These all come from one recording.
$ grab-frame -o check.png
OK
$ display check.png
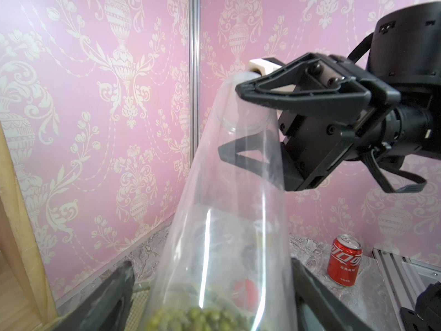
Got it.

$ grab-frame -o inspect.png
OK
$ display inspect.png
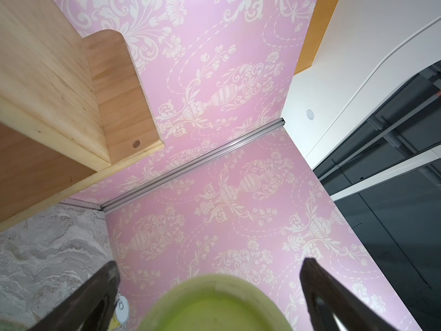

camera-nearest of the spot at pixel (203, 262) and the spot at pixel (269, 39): the spot at pixel (269, 39)
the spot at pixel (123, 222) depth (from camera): 86 centimetres
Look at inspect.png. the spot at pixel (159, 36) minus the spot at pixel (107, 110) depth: 18 centimetres
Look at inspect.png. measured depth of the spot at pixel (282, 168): 88 centimetres
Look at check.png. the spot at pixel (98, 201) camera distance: 53 centimetres
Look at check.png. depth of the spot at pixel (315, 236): 75 centimetres
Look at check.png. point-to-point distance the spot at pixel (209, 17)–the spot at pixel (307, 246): 88 centimetres
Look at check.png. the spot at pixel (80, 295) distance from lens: 47 centimetres
